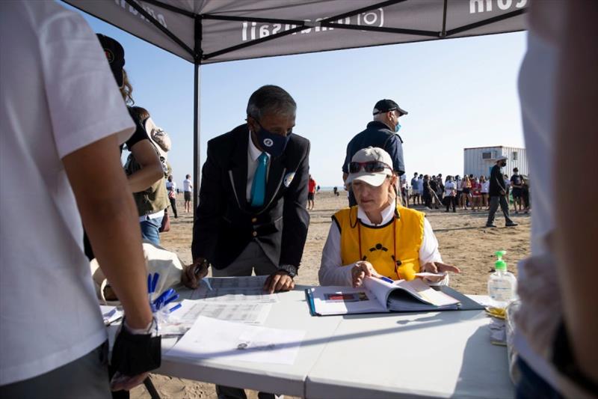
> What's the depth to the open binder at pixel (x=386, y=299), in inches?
61.0 in
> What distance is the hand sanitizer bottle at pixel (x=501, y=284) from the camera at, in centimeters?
159.1 cm
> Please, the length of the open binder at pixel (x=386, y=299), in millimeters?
568 mm
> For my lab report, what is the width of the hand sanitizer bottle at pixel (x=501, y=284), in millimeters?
92 mm
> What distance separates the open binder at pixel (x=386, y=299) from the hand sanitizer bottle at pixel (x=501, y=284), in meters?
0.383 m
